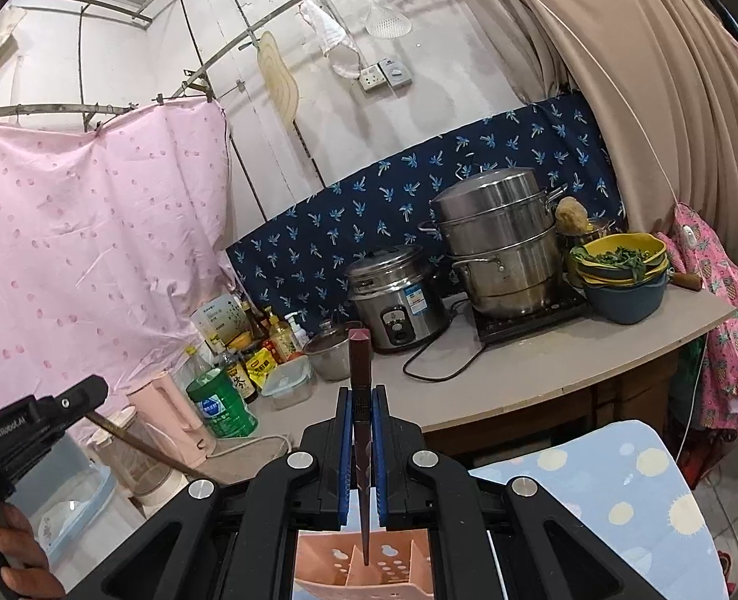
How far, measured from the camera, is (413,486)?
70 millimetres

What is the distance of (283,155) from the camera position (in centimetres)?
114.8

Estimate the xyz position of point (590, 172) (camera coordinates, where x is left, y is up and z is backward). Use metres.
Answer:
(-0.677, 0.401, -0.750)

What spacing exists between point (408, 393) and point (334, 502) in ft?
2.10

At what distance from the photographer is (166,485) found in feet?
1.62

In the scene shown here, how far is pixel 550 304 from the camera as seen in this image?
2.202 ft

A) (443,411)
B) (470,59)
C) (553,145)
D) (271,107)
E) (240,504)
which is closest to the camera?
(240,504)

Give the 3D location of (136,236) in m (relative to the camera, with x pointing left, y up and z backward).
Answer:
(0.765, 0.225, -0.842)

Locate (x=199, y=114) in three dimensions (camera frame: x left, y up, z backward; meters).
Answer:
(0.675, 0.761, -1.000)

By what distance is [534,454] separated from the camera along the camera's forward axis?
409 millimetres

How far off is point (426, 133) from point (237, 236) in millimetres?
871

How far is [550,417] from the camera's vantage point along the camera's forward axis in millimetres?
609

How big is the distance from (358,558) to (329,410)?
495 millimetres

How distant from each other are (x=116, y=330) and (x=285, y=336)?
57.6cm

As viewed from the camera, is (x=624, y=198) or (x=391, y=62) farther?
(x=391, y=62)

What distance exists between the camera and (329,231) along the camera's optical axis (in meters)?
1.10

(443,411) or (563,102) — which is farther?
(563,102)

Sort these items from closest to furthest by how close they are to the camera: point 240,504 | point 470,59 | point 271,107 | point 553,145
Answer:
point 240,504 < point 553,145 < point 470,59 < point 271,107

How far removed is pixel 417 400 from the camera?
64.2 cm

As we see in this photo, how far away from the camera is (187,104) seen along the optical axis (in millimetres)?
952

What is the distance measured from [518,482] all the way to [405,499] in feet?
0.10

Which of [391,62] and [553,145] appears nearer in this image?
[553,145]

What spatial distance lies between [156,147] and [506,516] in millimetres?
1284
